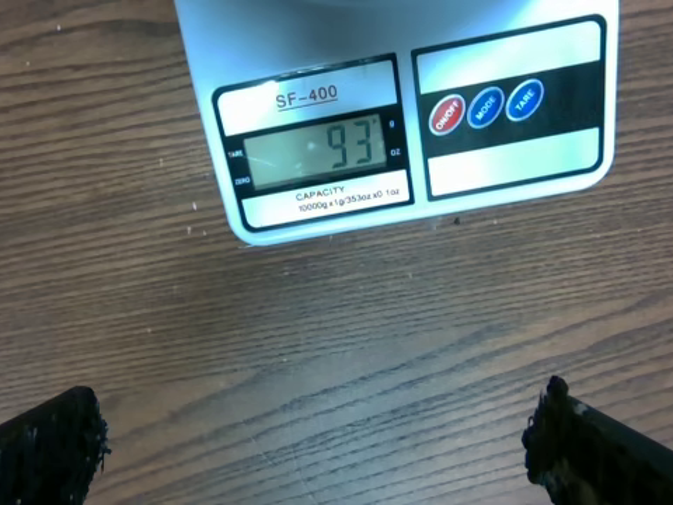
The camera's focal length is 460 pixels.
How much more forward travel do the fingers need to be level with the scale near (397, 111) in centimetres? Answer: About 10.4 centimeters.
How much more forward travel do the fingers need to be level with the display in centimetres? Answer: About 10.2 centimeters.
sideways and vertical correction to aim the gripper at the scale in centimetres? Answer: Right: 2.7 centimeters and up: 4.5 centimeters.
Say whether I should move up or down, in my camera's view, to point at the display. Answer: Up.
